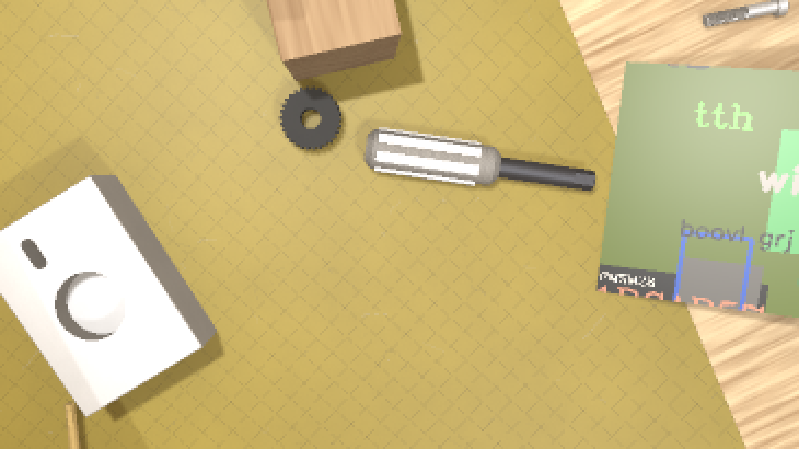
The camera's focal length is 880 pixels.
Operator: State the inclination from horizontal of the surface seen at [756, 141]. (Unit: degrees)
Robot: 22
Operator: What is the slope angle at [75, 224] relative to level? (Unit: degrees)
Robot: 0
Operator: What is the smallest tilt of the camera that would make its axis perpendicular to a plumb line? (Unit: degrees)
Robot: 86
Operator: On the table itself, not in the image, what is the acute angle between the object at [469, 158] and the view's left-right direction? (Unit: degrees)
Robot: 8
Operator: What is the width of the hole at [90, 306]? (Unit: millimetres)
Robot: 30
